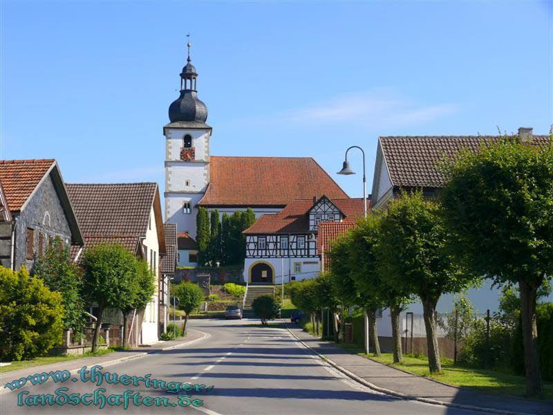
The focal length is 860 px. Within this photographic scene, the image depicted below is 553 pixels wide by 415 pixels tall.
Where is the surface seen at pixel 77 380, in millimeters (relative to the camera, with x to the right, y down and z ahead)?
(-4386, 3793, 18984)

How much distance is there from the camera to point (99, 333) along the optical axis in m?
34.5

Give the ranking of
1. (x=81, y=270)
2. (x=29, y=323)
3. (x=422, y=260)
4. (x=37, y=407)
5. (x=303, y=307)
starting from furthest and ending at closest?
(x=303, y=307) → (x=81, y=270) → (x=29, y=323) → (x=422, y=260) → (x=37, y=407)

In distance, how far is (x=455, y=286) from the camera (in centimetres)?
2231

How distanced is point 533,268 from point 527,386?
2283mm

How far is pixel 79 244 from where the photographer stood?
36.5m

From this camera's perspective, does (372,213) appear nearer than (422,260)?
No

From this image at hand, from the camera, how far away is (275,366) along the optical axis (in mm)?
25500

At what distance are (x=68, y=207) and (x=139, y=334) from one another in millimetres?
9106

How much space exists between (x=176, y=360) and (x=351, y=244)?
22.5ft

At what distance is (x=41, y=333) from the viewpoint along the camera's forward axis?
87.0 ft

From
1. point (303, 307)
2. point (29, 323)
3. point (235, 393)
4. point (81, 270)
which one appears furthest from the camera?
point (303, 307)

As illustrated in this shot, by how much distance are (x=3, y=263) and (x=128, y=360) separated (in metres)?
5.17

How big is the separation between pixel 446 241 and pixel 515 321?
8.00 meters

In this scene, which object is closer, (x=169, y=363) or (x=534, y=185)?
(x=534, y=185)

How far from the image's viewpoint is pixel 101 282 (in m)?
32.0

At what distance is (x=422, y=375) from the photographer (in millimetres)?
21297

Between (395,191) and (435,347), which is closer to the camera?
(435,347)

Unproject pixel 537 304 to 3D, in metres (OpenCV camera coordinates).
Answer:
(6.98, 2.60, 23.08)

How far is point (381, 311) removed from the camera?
36938 millimetres

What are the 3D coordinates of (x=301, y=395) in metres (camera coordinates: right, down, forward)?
(0.48, 3.59, 16.53)

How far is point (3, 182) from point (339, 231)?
28587 millimetres

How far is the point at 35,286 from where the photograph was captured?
26.4 m
